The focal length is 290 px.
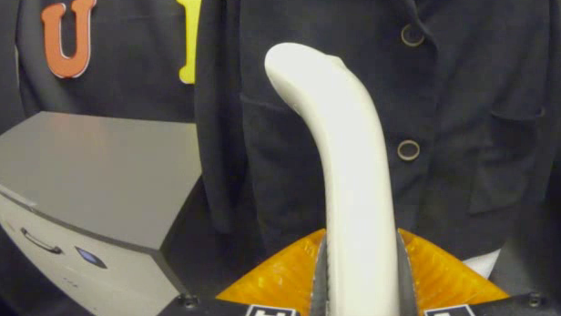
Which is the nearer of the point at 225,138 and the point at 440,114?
the point at 440,114

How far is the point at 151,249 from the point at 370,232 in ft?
0.77

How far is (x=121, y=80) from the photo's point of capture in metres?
0.78

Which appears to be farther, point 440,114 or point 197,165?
point 197,165

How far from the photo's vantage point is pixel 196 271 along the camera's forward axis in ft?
1.07

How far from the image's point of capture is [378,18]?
212 millimetres

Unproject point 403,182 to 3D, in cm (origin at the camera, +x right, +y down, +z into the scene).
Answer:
(11.7, 3.0, 26.6)

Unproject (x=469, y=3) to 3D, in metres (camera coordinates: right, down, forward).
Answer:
(0.172, -0.170, 0.199)

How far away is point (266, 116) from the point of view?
0.857 feet

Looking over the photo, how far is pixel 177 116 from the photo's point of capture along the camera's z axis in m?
0.82

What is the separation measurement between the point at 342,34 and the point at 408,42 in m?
0.06

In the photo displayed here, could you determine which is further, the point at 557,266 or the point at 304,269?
the point at 557,266

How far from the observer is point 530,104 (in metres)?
0.22

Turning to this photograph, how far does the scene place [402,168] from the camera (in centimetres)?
26.1

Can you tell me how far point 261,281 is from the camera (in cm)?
10.1

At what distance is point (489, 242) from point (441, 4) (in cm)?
33.4

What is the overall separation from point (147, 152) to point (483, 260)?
0.53m
